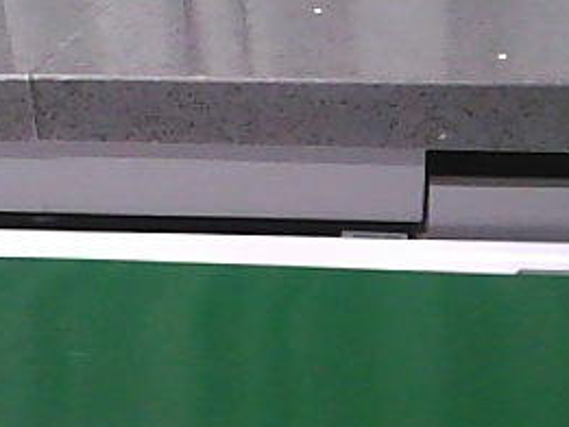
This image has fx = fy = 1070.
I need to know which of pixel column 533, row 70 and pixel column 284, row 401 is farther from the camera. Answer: pixel column 533, row 70
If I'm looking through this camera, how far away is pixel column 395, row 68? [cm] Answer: ~60.3 centimeters
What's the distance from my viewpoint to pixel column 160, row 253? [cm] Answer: ~60.6 centimeters
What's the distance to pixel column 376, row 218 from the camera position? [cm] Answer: ~63.0 centimeters
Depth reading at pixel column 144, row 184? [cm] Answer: ~63.1 centimeters
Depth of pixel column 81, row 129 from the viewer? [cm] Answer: ~60.6 centimeters
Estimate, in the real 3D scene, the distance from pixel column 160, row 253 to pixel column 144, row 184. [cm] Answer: ~4.9 centimeters
